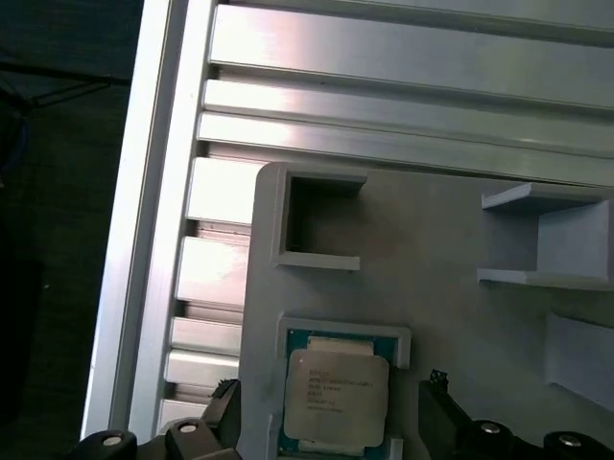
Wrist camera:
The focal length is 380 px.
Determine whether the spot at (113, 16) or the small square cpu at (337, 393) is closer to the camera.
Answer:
the small square cpu at (337, 393)
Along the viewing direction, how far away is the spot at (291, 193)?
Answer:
approx. 148mm
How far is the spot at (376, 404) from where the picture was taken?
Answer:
approx. 160mm
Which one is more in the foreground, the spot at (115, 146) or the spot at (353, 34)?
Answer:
the spot at (353, 34)
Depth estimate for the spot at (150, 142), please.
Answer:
approx. 189mm
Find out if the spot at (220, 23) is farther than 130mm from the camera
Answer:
yes
